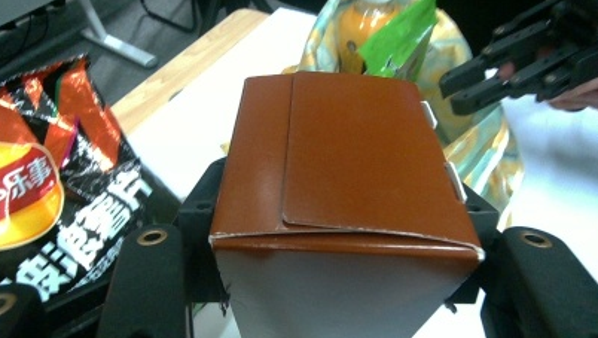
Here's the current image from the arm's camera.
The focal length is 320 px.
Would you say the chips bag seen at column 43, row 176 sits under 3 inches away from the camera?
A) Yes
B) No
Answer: B
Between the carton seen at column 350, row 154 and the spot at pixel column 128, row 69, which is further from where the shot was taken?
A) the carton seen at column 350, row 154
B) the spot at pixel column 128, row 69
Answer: B
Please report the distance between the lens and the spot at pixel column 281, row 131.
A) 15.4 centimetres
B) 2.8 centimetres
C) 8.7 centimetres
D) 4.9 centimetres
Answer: C
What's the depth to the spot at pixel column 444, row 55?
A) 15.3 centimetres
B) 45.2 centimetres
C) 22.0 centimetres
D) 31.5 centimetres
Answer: D
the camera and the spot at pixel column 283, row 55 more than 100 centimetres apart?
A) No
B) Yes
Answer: A
